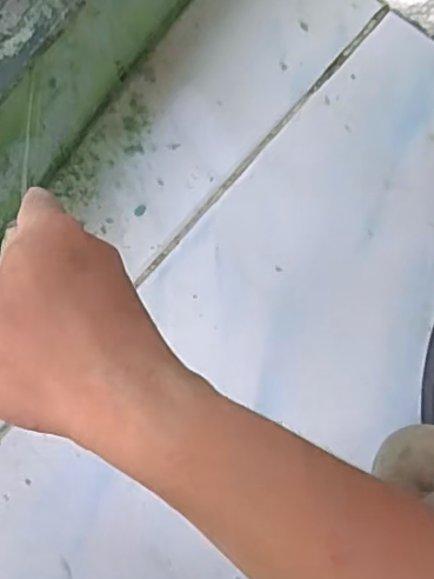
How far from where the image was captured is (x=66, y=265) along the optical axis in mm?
226

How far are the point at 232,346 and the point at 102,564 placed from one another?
0.533 ft

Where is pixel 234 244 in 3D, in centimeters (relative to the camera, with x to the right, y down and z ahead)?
(1.2, -3.2, 45.8)

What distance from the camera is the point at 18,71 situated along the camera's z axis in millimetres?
360

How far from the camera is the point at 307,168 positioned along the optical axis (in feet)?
1.530

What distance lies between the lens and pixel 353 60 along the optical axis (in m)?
0.476

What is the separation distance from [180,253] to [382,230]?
0.139 meters

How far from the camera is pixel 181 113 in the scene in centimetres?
47.3

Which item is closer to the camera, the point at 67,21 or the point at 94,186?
the point at 67,21

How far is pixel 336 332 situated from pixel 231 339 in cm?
7.0

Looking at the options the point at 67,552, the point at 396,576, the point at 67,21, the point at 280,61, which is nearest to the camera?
the point at 396,576

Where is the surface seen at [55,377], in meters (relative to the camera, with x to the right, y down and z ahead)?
(-0.050, 0.027, 0.204)

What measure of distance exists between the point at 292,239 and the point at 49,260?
25.8cm

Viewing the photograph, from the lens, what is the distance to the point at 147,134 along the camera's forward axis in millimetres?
471

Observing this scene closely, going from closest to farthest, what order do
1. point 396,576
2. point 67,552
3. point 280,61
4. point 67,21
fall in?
point 396,576
point 67,21
point 67,552
point 280,61

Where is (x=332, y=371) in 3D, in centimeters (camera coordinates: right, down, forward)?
(7.5, 5.3, 44.0)

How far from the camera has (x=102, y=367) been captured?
205mm

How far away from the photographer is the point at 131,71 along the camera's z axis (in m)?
0.477

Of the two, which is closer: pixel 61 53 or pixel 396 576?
pixel 396 576

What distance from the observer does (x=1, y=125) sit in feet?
1.220

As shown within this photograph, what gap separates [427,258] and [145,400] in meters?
0.301

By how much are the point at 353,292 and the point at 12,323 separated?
287 millimetres

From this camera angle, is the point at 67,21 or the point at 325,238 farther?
the point at 325,238
